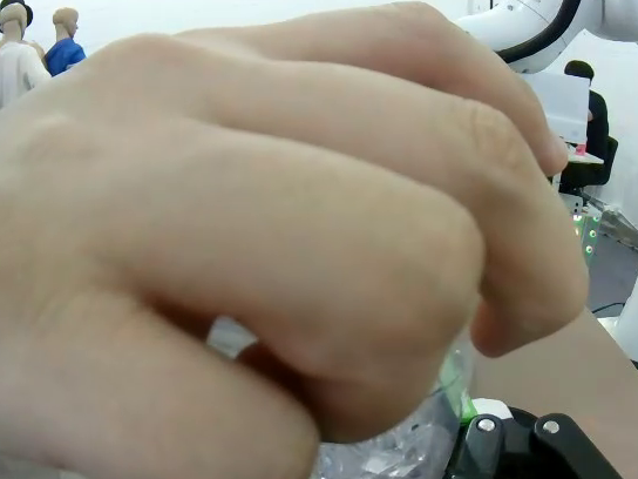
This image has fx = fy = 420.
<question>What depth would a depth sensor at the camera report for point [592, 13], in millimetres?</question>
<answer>About 396 millimetres from the camera.</answer>
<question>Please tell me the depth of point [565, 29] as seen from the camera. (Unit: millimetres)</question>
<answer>386 millimetres, roughly.</answer>
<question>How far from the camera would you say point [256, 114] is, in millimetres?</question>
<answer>It's 68 millimetres away.</answer>
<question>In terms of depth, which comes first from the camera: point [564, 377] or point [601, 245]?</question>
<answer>Point [564, 377] sits closer.</answer>
